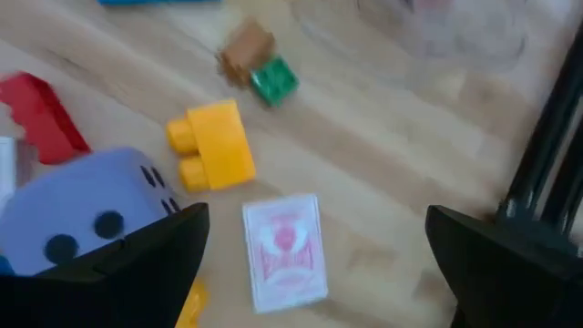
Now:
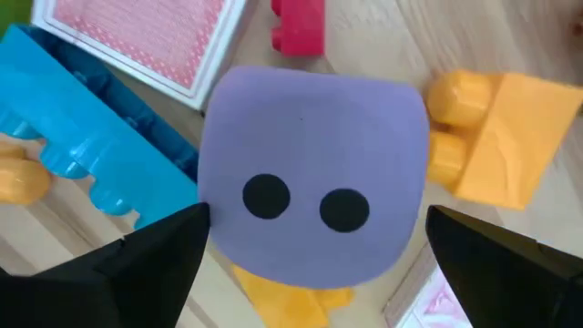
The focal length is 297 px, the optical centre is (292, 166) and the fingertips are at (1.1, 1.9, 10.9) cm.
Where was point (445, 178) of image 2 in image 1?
[202, 184]
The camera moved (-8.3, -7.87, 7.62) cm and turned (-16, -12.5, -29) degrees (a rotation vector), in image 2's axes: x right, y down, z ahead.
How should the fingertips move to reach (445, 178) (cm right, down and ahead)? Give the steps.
Same point in image 1: (202, 184)
Lens distortion: small
With the camera's turn undone = (202, 184) rotated by (16, 12.5, 29) degrees = (288, 74)
Disparity in x = 288 - 445 = -157 px
Pixels from centre = 288 - 292 = -4 px
Depth = (focal length * move right - pixels from centre * move ahead) / disparity = (297 * (-8.3) - (-4) * 7.62) / (-157) = (-2465.1 - (-30.48)) / (-157) = -2434.62 / (-157) = 15.5 cm
Right of the camera = (x - centre x) * depth / focal length = (445 - 292) * 15.5 / 297 = 8.0 cm
Down from the camera = (y - centre y) * depth / focal length = (178 - 166) * 15.5 / 297 = 0.6 cm
Offset = (right, down, depth) - fingertips = (8.0, 0.6, 15.5) - (1.1, 1.9, 10.9) = (6.9, -1.3, 4.6) cm
If I closed now, would that point be between the fingertips? no
